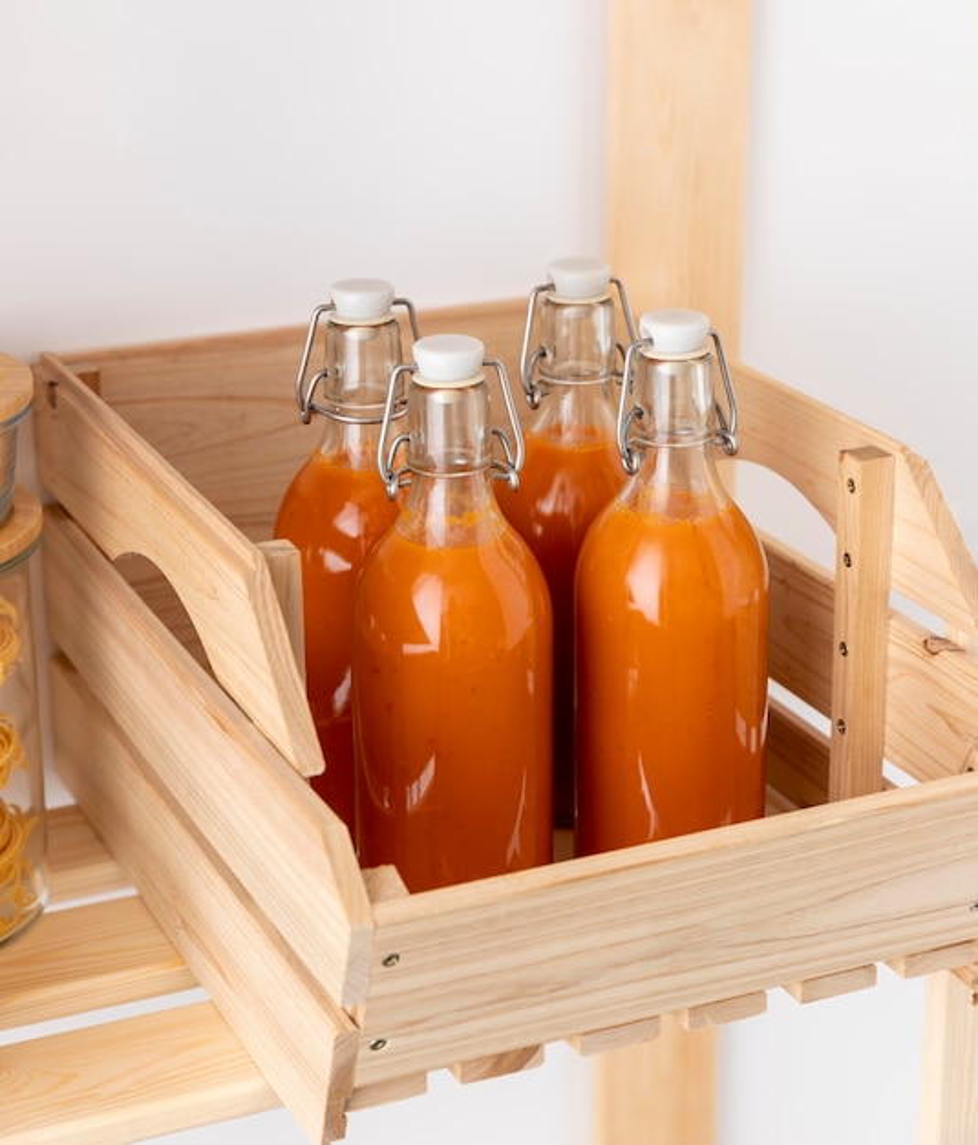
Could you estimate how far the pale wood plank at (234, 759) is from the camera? 1.20 meters from the camera.
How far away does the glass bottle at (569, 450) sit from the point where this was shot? That's 1.37 meters.
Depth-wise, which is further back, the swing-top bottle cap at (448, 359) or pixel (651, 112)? pixel (651, 112)
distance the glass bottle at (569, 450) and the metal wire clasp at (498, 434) Around 0.09 meters.
